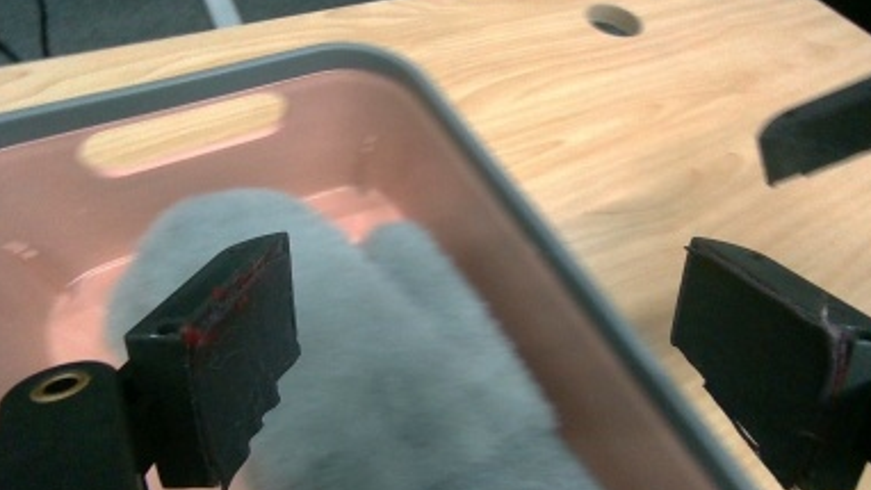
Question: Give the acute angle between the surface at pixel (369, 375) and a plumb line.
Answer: 88°.

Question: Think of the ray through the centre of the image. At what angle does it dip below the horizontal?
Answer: 55°.

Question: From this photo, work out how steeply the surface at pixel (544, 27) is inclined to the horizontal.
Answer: 0°.

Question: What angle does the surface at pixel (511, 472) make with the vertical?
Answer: 67°.

